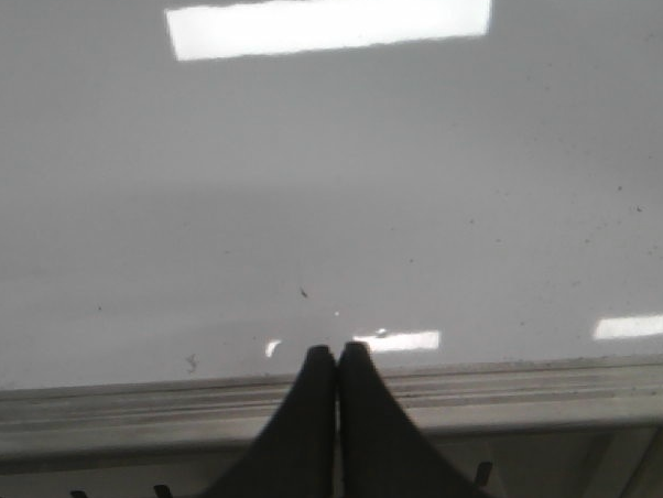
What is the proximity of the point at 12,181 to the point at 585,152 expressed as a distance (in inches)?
7.55

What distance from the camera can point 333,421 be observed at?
0.084 meters

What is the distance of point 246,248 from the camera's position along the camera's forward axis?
0.587 ft

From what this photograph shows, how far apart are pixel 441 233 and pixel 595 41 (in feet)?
0.289

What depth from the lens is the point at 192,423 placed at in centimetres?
16.6

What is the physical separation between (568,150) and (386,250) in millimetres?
72

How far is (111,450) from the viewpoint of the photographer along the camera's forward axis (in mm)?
167

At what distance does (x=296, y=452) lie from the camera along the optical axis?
0.246 feet

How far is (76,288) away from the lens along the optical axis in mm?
176

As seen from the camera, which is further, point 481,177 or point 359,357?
point 481,177

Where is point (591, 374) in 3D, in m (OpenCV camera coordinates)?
(0.082, 0.039, 0.172)

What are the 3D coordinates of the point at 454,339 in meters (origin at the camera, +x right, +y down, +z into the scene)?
(0.040, 0.030, 0.178)

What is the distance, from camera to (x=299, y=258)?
0.588ft

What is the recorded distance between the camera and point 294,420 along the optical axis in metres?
0.083

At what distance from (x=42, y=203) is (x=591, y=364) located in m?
0.186

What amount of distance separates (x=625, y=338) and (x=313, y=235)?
0.108 metres

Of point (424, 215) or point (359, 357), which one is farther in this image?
point (424, 215)

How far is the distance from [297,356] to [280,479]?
0.106 metres

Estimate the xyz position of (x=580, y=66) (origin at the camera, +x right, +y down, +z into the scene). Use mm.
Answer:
(87, -64, 188)

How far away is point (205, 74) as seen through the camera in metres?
0.183

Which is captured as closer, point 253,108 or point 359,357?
point 359,357
